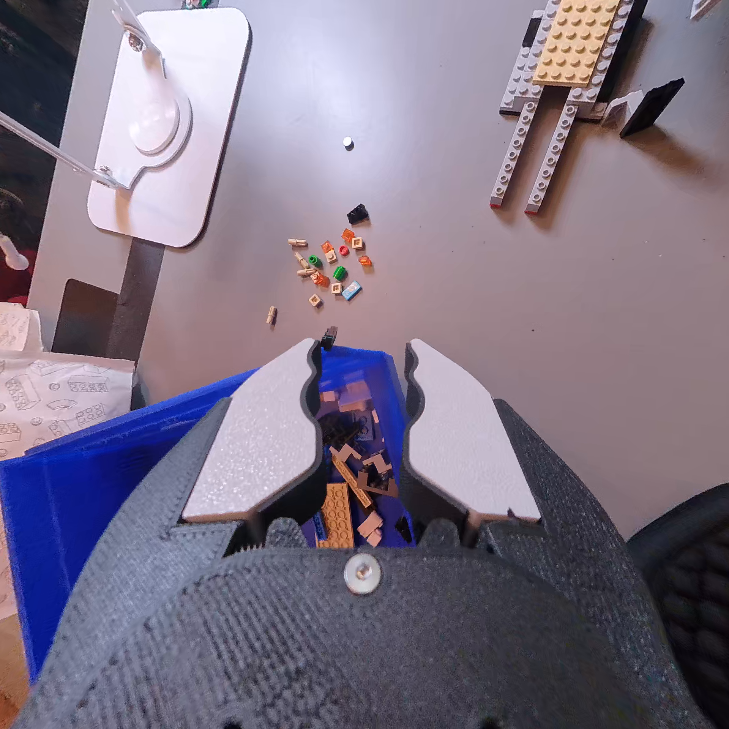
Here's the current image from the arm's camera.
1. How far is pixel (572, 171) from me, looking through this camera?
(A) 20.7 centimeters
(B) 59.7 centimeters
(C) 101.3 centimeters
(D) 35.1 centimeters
A
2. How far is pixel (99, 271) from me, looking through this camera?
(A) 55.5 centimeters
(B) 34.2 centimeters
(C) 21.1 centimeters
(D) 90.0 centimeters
B
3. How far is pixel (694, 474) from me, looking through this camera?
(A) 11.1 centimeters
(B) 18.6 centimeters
B
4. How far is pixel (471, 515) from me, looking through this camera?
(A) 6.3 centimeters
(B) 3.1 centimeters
A
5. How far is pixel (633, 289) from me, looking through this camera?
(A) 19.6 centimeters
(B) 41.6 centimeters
A
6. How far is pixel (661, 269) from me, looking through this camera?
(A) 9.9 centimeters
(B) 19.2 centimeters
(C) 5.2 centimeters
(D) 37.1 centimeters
B
